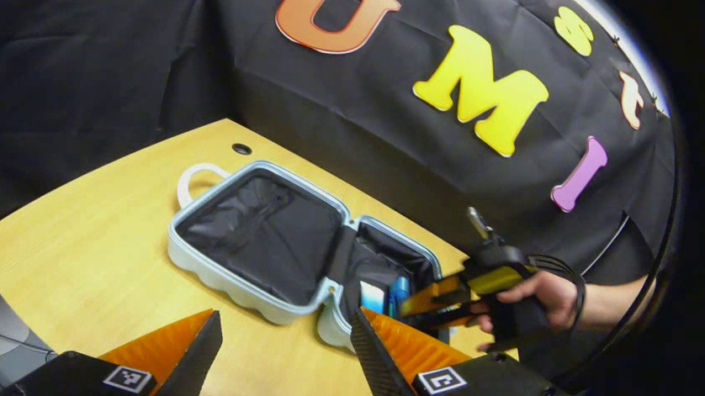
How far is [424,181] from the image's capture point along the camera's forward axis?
2.468ft

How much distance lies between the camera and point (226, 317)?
0.26m

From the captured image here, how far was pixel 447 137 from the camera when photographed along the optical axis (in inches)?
26.96

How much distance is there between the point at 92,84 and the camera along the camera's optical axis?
36.6 centimetres

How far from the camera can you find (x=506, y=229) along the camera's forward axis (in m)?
0.81

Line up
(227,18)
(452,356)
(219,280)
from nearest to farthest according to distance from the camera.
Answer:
(452,356) → (219,280) → (227,18)

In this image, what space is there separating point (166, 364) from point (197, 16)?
2.839 feet

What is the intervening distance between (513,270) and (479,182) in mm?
540

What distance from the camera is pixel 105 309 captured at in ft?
0.54

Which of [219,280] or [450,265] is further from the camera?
[450,265]

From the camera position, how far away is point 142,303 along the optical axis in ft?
0.67

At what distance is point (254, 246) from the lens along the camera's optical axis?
0.33 m

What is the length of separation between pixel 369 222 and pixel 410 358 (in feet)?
1.49

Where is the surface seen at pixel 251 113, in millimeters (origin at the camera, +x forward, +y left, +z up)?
(681, 274, 275)

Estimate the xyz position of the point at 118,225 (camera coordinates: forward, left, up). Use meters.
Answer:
(0.249, 0.305, -0.042)

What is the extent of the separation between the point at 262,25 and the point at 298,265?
27.02 inches

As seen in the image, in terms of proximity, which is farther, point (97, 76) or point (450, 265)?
point (450, 265)

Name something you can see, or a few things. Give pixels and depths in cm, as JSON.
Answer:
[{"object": "worktop", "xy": [93, 267], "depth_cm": 18.6}]
